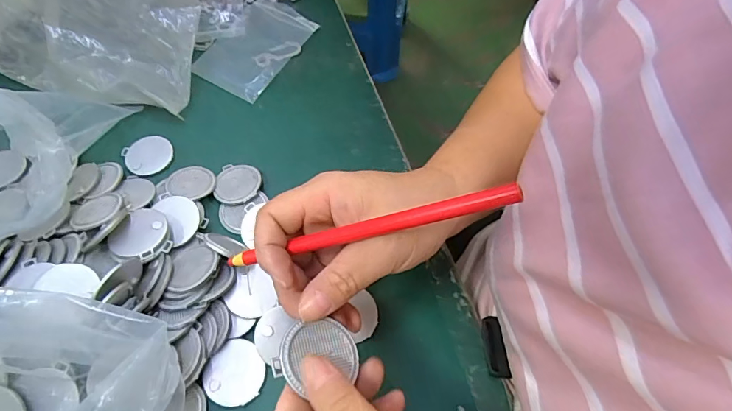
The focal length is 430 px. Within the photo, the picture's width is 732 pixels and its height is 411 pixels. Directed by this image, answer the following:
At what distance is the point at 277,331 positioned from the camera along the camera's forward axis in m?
0.291

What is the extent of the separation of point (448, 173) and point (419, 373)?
5.44 inches

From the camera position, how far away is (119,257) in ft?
0.930

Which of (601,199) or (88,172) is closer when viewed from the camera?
(601,199)

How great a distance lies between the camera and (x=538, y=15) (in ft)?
1.011

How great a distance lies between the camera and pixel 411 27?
146.6 cm

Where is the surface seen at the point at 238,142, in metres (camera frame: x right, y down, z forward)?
(-0.117, -0.057, 0.382)

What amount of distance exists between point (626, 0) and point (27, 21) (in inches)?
19.70

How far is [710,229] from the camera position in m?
0.161

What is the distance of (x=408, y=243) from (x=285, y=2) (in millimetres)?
361

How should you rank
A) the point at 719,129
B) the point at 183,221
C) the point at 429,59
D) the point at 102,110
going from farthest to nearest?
the point at 429,59
the point at 102,110
the point at 183,221
the point at 719,129

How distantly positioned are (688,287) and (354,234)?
131mm

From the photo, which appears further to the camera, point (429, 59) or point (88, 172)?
point (429, 59)

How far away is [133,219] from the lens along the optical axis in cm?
30.2

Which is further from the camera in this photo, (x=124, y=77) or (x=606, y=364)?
(x=124, y=77)

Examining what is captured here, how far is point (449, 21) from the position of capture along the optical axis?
153.8 centimetres

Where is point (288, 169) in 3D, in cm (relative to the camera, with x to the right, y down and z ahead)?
(-6.8, -3.2, 37.1)

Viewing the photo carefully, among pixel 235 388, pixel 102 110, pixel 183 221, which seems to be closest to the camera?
pixel 235 388

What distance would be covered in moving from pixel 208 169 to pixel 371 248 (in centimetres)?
20.3

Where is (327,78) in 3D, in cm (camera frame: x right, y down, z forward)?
(-3.9, -12.7, 42.4)

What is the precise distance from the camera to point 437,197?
241 millimetres

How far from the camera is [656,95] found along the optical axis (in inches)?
6.96

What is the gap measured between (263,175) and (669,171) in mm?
278
